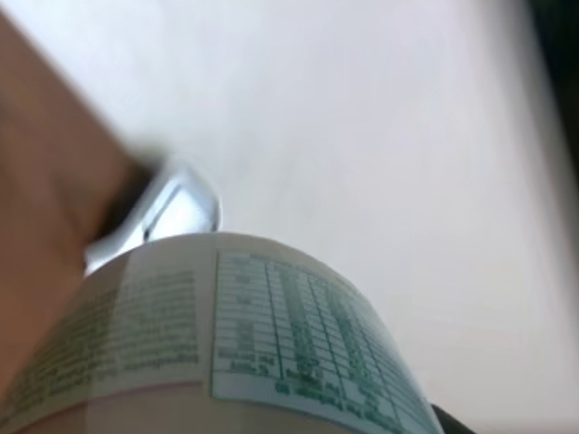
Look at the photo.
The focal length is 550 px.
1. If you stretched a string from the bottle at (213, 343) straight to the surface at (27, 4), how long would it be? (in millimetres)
About 497 millimeters.
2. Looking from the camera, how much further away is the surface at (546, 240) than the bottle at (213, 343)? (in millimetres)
About 551 millimeters.
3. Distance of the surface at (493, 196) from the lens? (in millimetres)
About 575 millimeters.
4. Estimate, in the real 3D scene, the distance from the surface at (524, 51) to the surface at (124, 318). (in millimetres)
About 449 millimeters.
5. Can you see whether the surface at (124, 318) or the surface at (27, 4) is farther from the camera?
The surface at (27, 4).
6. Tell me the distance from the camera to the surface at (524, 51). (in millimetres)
About 454 millimeters.
